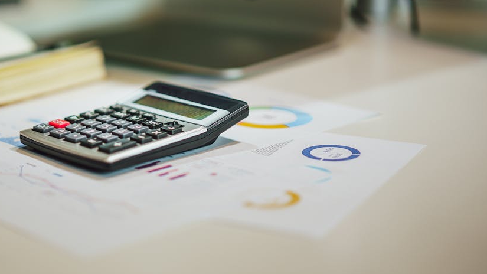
Along the camera's viewing axis, the calculator at (138,127) is 729 mm out.
The distance separating point (376,229) and the calculator at (138,127) is roughly 171 mm.
In this image, the depth of point (116,156) is roughly 697 mm.
The estimated depth of point (134,175) from the camera is 699 mm.
A string stretched from point (134,175) to point (82,149) would measure 38 mm.
Judging by eye, point (376,229) is 643 mm from the camera.
The picture puts point (82,149) at a depth of 710 mm.
